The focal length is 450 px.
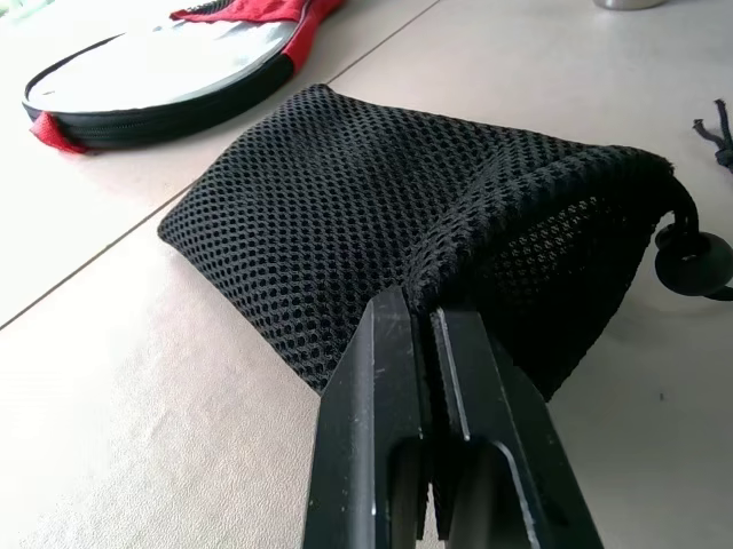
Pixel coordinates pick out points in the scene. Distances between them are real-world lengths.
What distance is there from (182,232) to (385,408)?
148 millimetres

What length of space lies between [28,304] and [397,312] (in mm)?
191

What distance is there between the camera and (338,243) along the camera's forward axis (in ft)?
0.452

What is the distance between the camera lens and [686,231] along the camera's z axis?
0.390ft

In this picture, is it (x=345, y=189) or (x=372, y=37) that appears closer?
(x=345, y=189)

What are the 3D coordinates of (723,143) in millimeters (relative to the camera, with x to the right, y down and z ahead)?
(151, -57, 188)

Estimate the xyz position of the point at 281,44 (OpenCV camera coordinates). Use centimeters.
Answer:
(-5.7, -15.6, 29.8)

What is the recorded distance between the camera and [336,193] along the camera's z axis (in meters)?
0.156

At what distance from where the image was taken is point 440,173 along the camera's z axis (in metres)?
0.150

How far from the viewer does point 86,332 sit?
7.12 inches

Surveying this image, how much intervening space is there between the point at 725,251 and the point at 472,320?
3.49 inches

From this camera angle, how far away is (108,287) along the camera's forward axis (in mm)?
197

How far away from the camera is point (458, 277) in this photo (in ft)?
0.266

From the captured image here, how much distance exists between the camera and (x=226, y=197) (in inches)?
6.77

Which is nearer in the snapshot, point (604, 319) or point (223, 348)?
point (604, 319)

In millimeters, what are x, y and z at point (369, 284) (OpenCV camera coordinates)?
(1, 2, 125)

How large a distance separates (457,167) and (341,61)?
0.696 ft

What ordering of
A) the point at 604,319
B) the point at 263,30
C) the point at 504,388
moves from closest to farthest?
the point at 504,388 < the point at 604,319 < the point at 263,30

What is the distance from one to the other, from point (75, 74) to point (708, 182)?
391 millimetres

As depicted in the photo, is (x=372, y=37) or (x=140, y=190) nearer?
(x=140, y=190)

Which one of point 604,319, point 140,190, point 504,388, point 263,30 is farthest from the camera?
point 263,30

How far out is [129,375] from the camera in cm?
16.3

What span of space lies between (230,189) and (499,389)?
0.463 feet
